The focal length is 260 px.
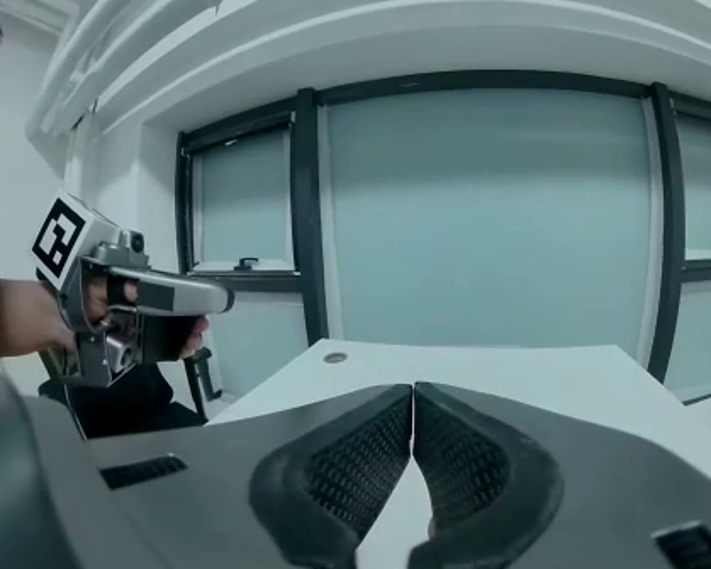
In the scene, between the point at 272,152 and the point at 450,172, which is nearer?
the point at 450,172

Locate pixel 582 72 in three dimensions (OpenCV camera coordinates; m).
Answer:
(0.940, -0.928, 0.603)

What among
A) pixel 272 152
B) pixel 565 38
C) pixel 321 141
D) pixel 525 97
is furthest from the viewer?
pixel 272 152

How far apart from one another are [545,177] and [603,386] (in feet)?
2.88

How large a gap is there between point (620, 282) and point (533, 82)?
1018 millimetres

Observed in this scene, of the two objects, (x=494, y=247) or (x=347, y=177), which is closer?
(x=494, y=247)

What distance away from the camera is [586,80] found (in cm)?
62.1

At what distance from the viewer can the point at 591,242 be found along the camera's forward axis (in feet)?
2.65

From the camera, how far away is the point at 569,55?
53.4 cm

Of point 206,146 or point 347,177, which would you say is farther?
point 206,146

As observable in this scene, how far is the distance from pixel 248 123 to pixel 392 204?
2.992ft

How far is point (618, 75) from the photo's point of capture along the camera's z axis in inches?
20.50

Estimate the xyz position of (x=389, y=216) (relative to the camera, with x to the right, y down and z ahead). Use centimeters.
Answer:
(14.7, -30.7, 112.5)

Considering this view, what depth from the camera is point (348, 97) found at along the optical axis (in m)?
1.04

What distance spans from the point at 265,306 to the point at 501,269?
4.030 feet

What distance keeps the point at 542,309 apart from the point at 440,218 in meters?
0.63

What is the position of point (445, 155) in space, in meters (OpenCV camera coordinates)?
(0.375, -0.564, 0.979)

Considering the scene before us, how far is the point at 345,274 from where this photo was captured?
1.26 meters

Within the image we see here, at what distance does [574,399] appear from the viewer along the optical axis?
1.254 feet

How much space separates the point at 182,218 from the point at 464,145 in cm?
165.5

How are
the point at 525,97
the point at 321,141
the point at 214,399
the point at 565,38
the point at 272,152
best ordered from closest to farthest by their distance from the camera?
1. the point at 565,38
2. the point at 525,97
3. the point at 321,141
4. the point at 272,152
5. the point at 214,399

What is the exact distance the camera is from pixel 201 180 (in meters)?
1.49

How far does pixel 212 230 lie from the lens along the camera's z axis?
1.52 meters
